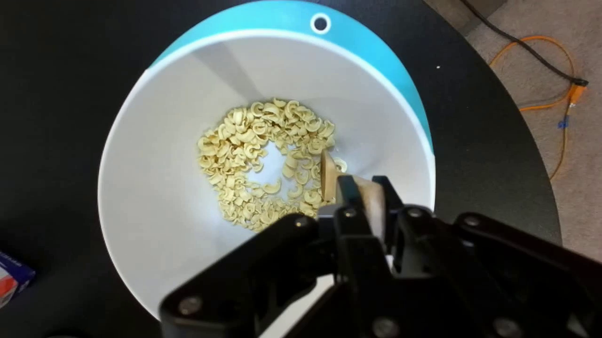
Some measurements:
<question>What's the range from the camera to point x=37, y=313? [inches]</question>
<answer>20.1 inches.</answer>
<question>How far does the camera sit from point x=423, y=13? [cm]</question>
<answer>39.7 centimetres.</answer>
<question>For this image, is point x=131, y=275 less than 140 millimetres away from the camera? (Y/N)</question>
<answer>N.</answer>
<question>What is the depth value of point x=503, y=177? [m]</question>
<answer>0.442 metres.</answer>
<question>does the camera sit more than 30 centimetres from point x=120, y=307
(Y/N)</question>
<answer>Y.</answer>
